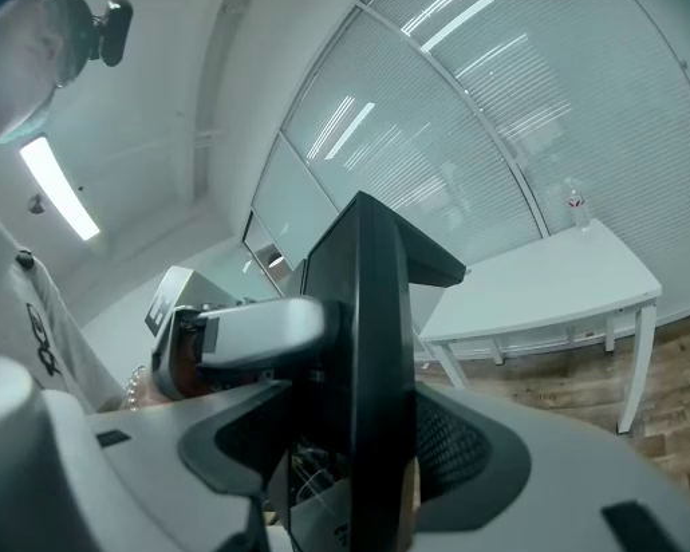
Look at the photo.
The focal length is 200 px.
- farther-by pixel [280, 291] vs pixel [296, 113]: 1.9 m.
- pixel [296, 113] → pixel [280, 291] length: 2.5 m.
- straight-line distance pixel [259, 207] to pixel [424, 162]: 1.9 m.
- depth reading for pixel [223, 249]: 3.0 m.
